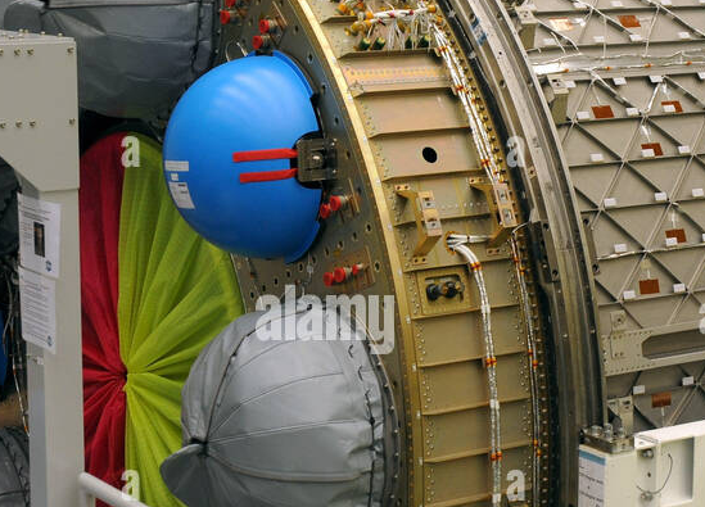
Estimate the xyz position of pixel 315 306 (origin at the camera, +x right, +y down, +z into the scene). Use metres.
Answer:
(-0.13, 0.18, 5.63)

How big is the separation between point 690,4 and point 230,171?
87.4 inches

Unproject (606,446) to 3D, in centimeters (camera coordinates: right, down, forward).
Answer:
(83, 63, 540)

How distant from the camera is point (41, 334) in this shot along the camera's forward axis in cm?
507

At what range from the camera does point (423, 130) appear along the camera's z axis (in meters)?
5.72

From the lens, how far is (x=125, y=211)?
694 cm

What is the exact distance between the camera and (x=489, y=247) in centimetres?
566

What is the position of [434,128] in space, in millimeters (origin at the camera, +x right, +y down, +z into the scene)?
(282, -426, 5738)

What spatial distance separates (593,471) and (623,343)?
1.74 ft

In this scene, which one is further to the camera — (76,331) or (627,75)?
(627,75)

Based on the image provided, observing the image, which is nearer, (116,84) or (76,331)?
(76,331)

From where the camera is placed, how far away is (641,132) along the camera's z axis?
6.11 m

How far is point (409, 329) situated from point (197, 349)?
1.50 meters

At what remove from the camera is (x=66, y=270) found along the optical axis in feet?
16.3

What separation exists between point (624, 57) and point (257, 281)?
1.63 m

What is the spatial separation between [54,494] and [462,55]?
2.16 meters

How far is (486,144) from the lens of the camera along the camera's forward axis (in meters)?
5.80

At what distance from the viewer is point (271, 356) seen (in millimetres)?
5365

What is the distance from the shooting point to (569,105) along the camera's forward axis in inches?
238

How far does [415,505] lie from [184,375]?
159 cm
